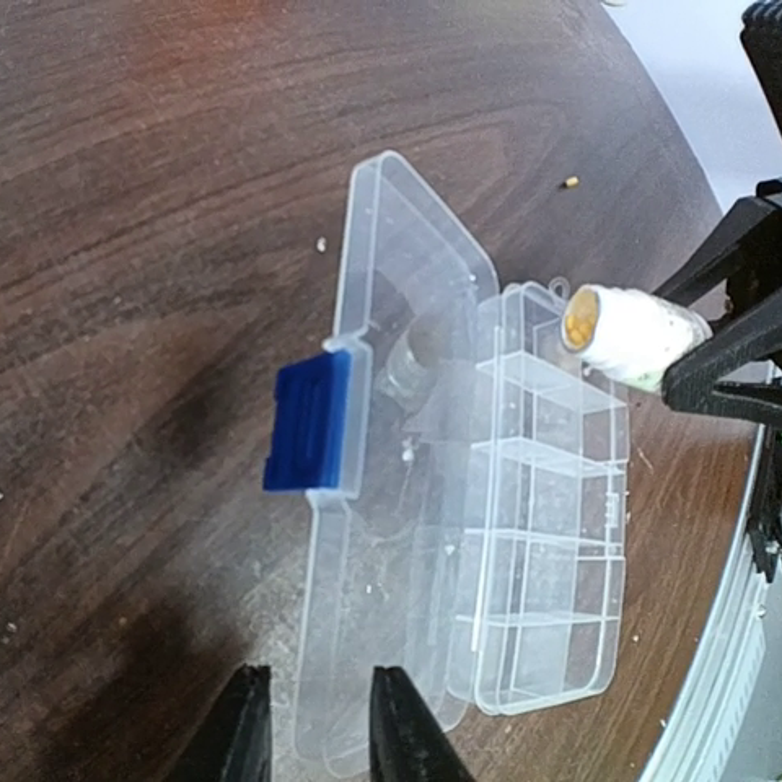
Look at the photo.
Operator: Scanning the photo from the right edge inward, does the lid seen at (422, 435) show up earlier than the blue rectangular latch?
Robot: Yes.
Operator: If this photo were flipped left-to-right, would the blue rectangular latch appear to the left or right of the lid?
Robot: Right.
